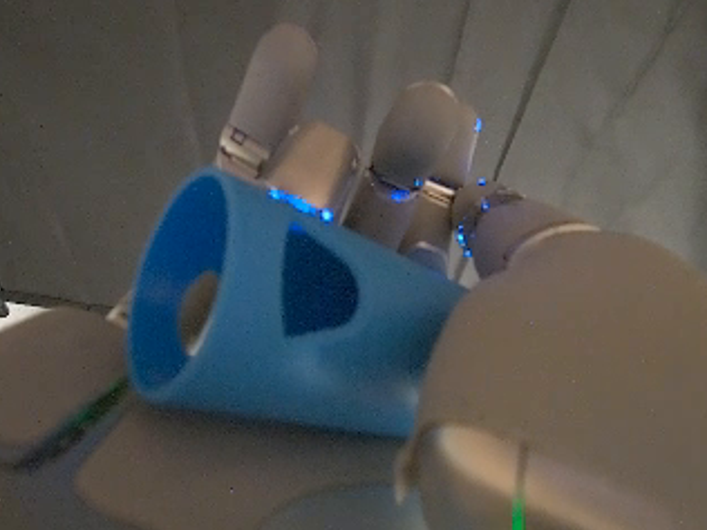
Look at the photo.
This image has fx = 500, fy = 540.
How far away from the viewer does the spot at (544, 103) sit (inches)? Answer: 21.6 in
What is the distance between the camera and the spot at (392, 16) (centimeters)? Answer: 49.5 cm
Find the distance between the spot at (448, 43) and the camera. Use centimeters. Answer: 51.0 cm
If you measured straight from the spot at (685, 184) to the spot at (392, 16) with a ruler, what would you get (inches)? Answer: 16.0 in
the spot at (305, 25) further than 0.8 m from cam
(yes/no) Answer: no
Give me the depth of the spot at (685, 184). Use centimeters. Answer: 60.7 cm
